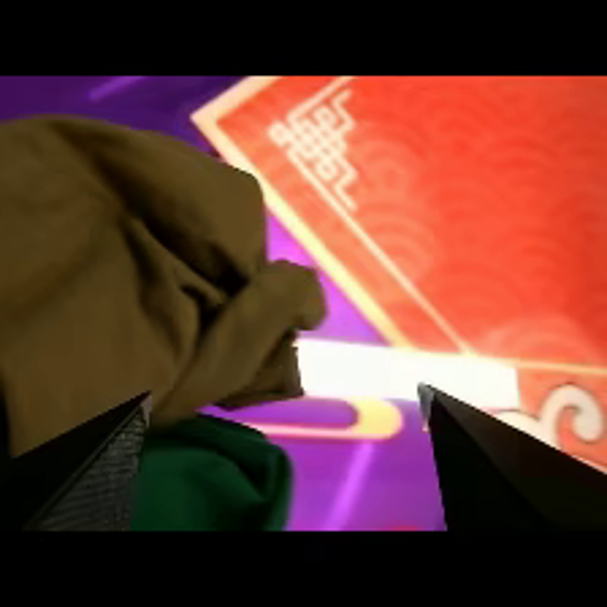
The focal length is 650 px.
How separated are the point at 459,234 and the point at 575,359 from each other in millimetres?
120

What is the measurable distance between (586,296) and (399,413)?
0.173 meters

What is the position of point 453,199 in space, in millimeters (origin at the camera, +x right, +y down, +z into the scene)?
(120, -81, 458)

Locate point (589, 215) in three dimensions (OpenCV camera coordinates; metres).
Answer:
(0.229, -0.074, 0.485)

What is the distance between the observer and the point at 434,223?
1.474 feet

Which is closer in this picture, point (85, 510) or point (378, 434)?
point (85, 510)

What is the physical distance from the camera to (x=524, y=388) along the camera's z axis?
1.442 ft

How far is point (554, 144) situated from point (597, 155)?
0.126 feet

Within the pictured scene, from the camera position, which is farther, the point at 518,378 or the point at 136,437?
the point at 518,378

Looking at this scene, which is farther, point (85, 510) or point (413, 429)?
point (413, 429)

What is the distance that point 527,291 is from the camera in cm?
45.7

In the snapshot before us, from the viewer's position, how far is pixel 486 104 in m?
0.483

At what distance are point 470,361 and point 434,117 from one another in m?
0.177

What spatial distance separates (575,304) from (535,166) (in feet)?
0.350

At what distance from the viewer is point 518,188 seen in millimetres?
474

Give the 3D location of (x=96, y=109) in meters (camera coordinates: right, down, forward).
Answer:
(-0.115, -0.126, 0.401)

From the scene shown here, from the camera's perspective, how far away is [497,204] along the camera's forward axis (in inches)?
18.35

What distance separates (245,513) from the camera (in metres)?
0.116

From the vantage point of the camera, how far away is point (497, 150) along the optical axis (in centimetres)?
47.7

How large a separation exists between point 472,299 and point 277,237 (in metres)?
0.142

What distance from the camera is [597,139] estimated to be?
503mm
